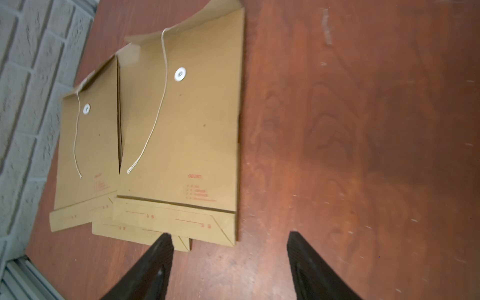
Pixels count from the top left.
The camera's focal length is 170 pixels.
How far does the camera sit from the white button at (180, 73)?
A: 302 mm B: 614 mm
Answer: A: 302 mm
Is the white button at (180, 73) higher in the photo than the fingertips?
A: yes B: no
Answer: A: yes
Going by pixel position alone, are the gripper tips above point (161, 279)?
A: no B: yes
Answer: B: yes
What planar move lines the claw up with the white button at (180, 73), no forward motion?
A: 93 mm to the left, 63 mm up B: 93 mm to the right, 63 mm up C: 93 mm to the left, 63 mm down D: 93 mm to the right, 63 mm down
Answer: A: 93 mm to the left, 63 mm up
